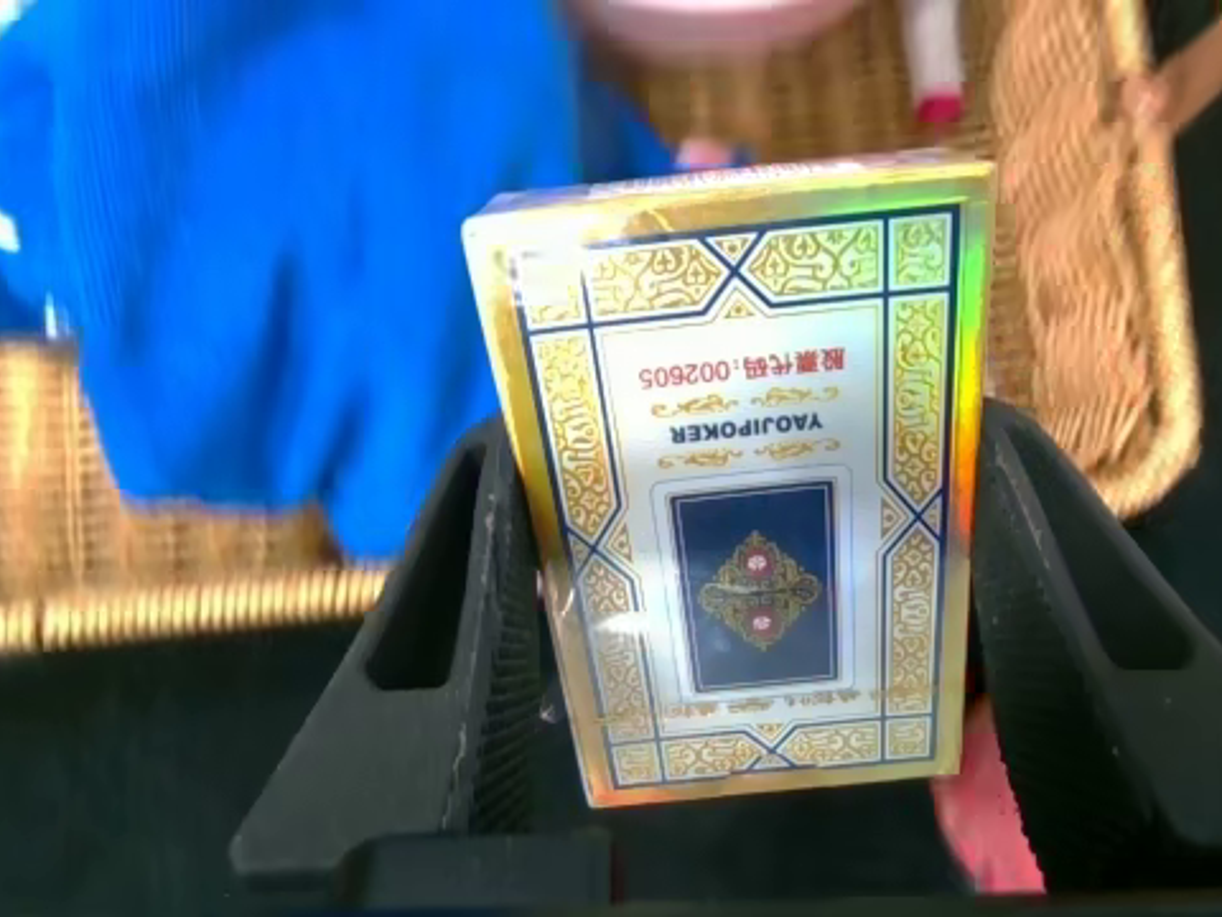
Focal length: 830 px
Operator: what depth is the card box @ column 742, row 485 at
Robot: I'd say 0.101 metres.
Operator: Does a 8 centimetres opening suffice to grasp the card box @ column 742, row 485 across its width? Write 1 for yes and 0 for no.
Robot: 1
